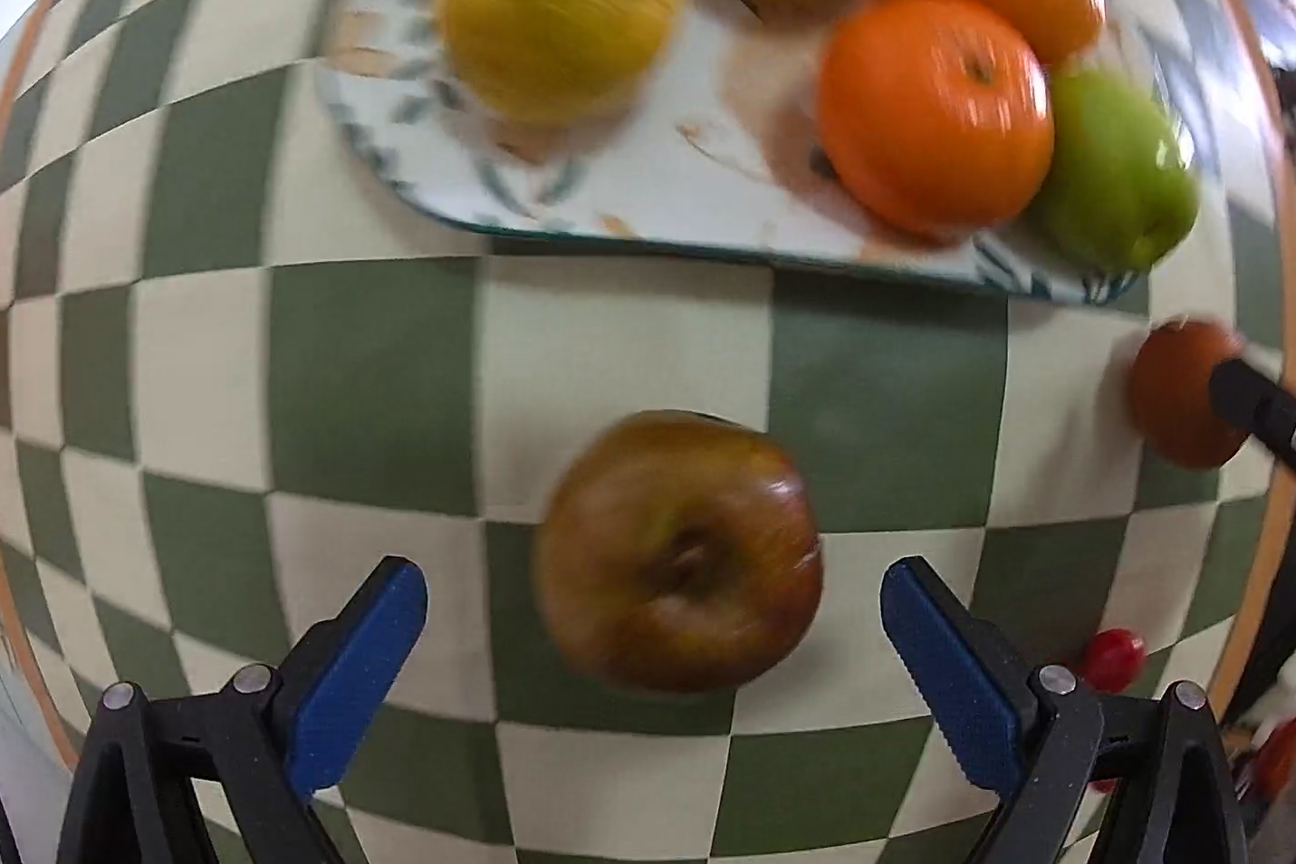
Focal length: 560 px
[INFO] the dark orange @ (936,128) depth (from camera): 92 mm.
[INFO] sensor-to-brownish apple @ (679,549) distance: 100 mm.
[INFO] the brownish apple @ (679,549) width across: 57 mm.
